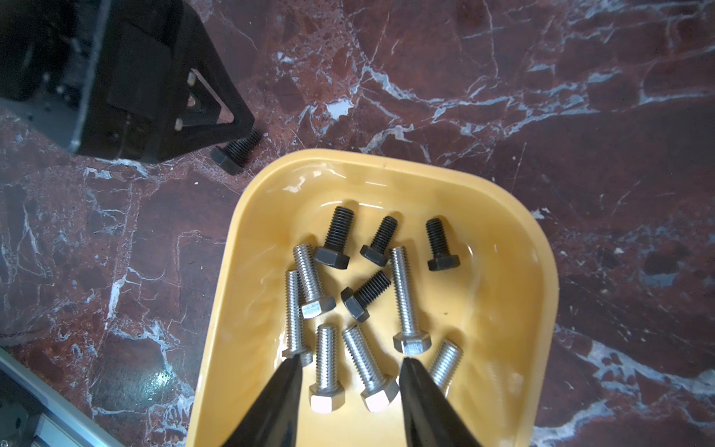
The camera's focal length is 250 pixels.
Along the camera's viewing axis, the spot at pixel [155, 265] is 0.234m out.
The picture puts the spot at pixel [101, 288] at a depth of 0.247m.
In camera coordinates, the spot at pixel [296, 215] has a depth of 0.191m.
In this photo, of the spot at pixel [60, 51] and the spot at pixel [80, 319], the one closer to the camera is the spot at pixel [60, 51].
The camera's distance to the spot at pixel [496, 287] comes out to 0.149m.
